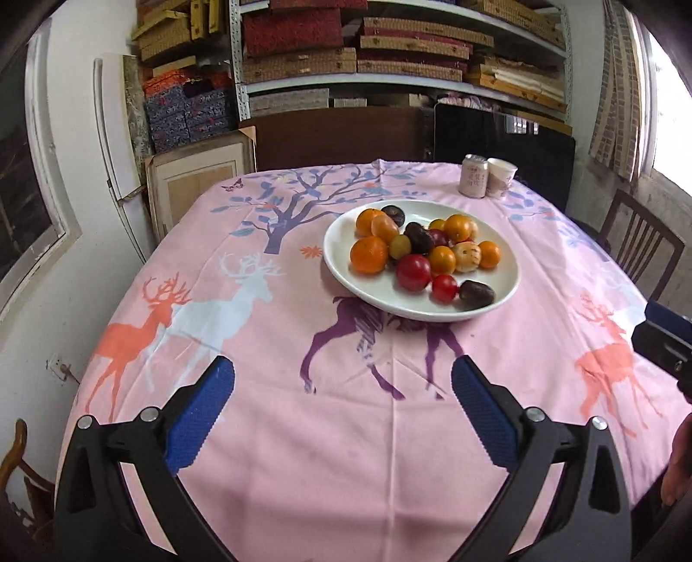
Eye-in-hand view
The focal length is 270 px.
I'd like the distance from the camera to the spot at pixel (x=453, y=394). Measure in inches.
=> roughly 8 in
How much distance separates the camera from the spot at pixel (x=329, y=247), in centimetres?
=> roughly 33 cm
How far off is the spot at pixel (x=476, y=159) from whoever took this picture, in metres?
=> roughly 0.49 m
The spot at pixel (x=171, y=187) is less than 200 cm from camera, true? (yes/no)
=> yes
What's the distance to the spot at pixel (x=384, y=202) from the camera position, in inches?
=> roughly 16 in
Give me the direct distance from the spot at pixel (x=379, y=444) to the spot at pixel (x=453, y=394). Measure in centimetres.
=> roughly 8 cm
